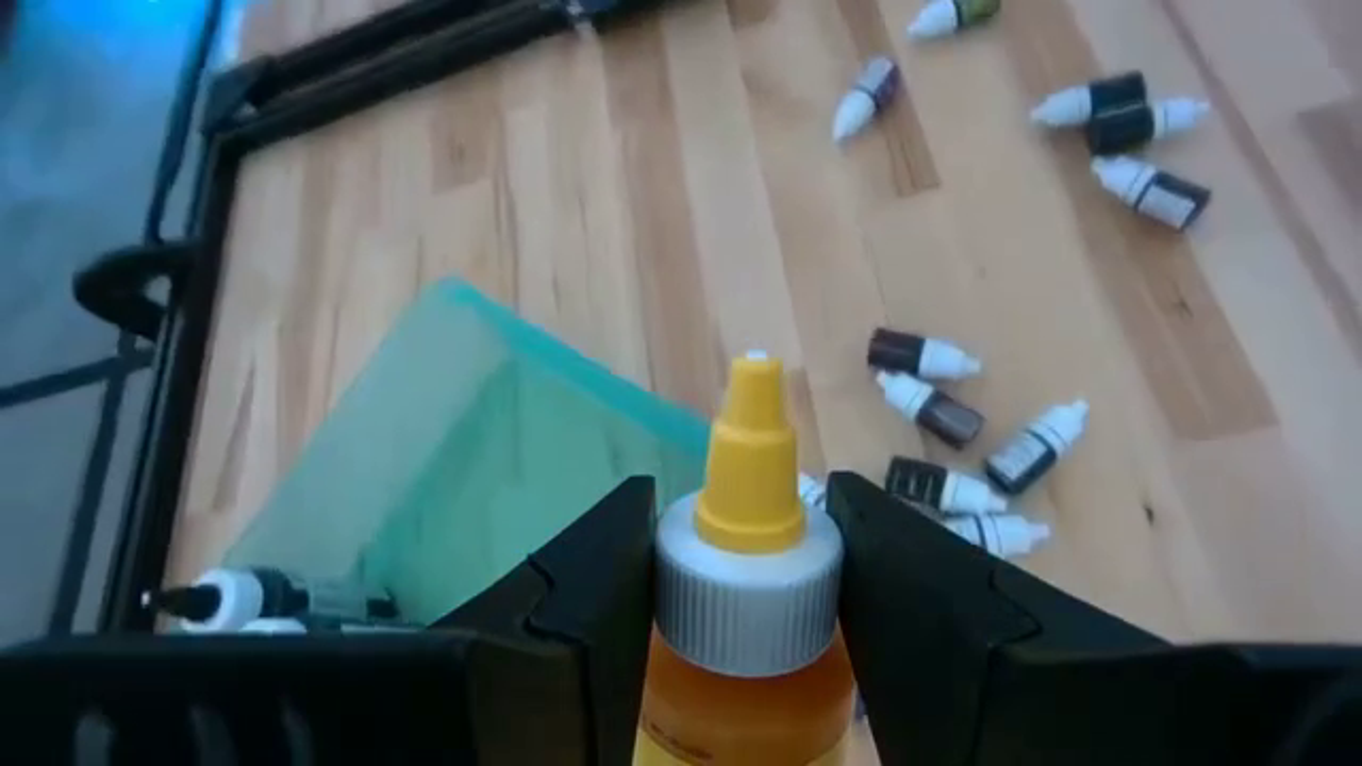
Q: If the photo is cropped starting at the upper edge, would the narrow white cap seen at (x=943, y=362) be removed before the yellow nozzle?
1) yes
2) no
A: 1
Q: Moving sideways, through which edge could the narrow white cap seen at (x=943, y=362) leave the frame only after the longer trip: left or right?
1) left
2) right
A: 1
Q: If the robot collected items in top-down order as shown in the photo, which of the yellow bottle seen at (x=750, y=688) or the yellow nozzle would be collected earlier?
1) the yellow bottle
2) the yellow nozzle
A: 2
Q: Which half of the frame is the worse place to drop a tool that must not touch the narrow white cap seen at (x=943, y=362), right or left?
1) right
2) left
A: 1
